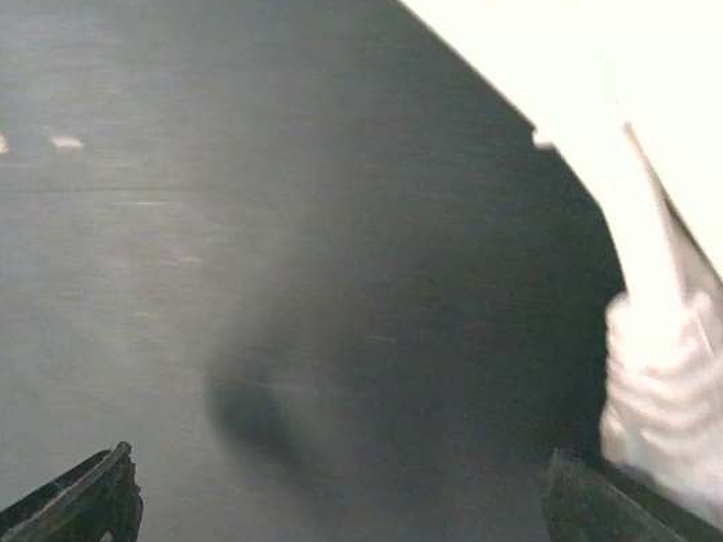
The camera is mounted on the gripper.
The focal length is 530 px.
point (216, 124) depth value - 0.097 m.
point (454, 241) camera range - 0.097 m.
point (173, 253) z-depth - 0.103 m.
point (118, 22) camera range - 0.095 m.
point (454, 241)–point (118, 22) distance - 0.072 m.
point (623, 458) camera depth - 0.088 m.
